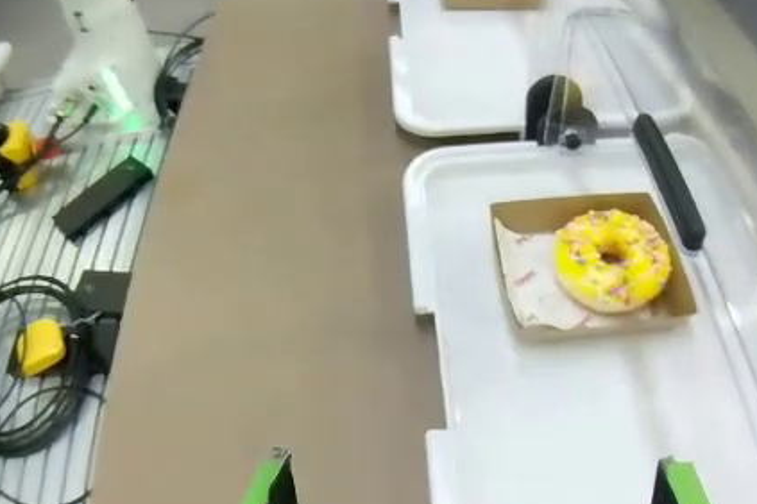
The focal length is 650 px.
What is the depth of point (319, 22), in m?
0.80
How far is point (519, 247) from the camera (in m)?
0.53
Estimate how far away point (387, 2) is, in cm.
81.6
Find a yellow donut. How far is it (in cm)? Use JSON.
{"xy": [614, 265], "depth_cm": 48.8}
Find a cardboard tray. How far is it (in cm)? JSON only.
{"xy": [528, 215], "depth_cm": 53.7}
